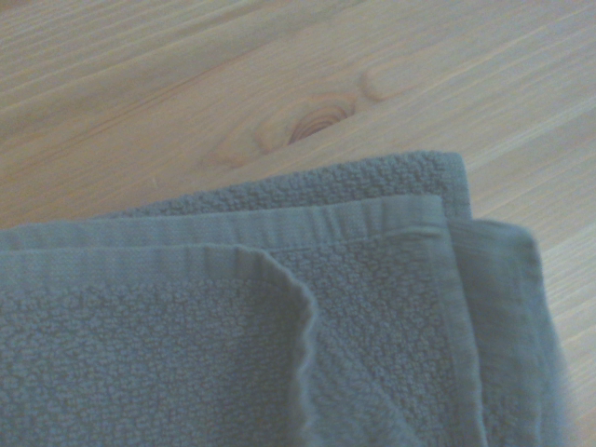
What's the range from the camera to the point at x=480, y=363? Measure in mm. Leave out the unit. 218
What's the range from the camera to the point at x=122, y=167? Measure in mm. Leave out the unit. 228
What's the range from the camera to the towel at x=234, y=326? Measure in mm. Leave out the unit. 210
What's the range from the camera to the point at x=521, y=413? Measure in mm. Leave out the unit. 216
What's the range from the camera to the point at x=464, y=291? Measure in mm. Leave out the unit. 226
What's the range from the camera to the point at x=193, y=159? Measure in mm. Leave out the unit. 233
